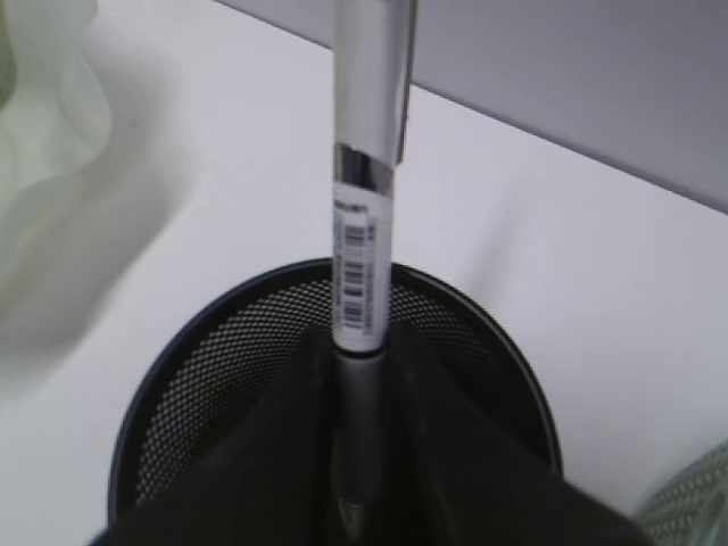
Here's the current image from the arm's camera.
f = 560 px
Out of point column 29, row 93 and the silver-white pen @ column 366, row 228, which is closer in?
The silver-white pen @ column 366, row 228.
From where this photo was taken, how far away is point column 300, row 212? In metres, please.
0.246 metres.
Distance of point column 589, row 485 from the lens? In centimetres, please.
19.2 centimetres.
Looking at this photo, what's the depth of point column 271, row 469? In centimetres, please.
7.0 centimetres.
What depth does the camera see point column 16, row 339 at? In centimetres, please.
21.1 centimetres.
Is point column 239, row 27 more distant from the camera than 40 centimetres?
No.
